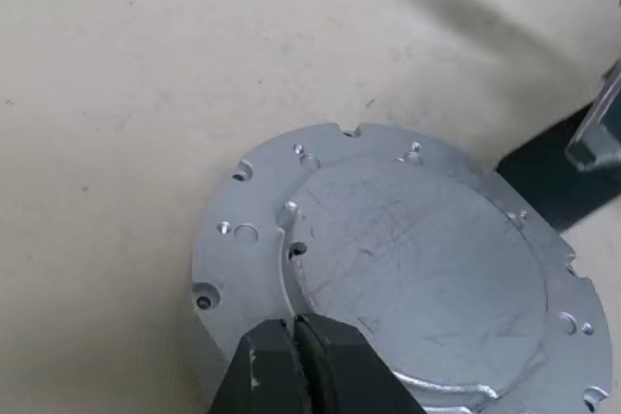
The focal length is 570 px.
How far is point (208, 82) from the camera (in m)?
0.176
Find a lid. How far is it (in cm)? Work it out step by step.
Position in the image: (415, 270)
Edges: (204, 220), (612, 383)
Apparent span = sqrt((612 - 204)^2 + (383 - 220)^2) = 439 px
Actual span ≈ 9.3 cm
Depth = focal length * actual span / apparent span = 570 * 9.3 / 439 = 12.1 cm
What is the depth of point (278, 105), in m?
0.179
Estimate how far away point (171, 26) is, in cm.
18.6
